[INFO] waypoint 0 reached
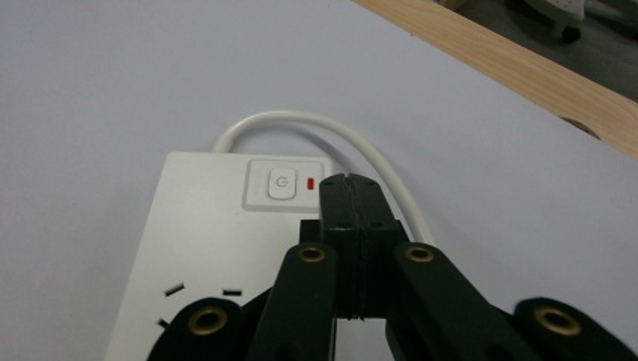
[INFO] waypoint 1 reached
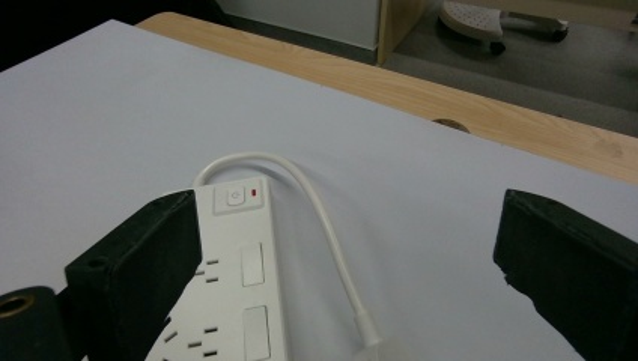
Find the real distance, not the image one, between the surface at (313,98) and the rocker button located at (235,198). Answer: ~0.170 m
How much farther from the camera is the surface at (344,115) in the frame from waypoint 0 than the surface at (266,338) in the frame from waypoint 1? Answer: 0.036 m
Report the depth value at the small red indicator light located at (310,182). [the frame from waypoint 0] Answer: ~0.159 m
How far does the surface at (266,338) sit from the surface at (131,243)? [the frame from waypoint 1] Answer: ~0.144 m
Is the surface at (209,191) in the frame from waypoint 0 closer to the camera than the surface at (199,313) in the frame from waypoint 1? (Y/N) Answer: Y
